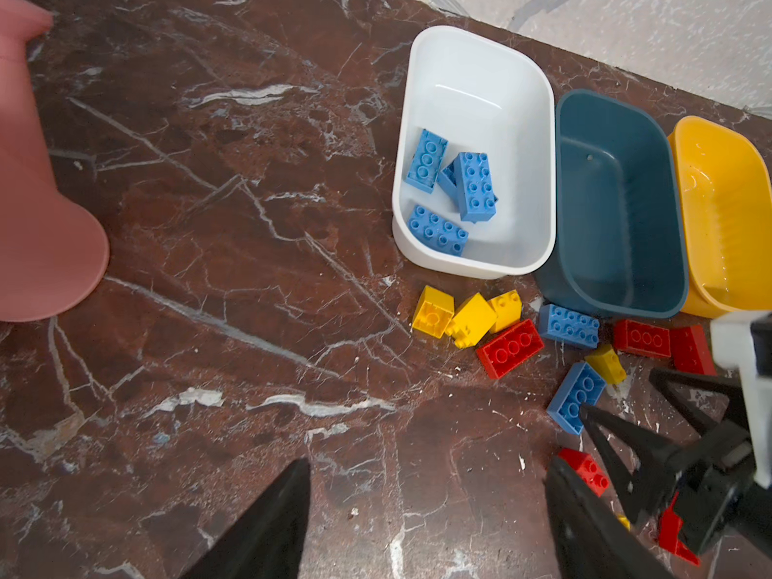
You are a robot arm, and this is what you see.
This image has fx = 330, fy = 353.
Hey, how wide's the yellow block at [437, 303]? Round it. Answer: It's about 4cm across.
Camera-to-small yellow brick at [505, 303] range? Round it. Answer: About 33cm.
